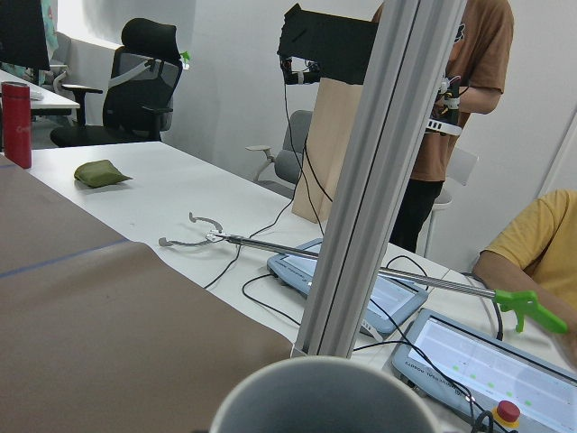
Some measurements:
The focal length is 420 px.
**How far into the scene is the point at (x=526, y=221), counting from the camera? Reply in plain English.**
Looks like 43.9 inches.

**If you measured from the camera, how much farther would the point at (x=4, y=251) be than the point at (x=346, y=399)? Reply in plain English.**
Estimated 17.1 inches.

**Which sits in front relative to the camera, the point at (x=518, y=262) or the point at (x=481, y=190)? Reply in plain English.**
the point at (x=518, y=262)

**Is the point at (x=462, y=409) or is the point at (x=500, y=33) the farther one from the camera? Reply in plain English.**
It's the point at (x=500, y=33).

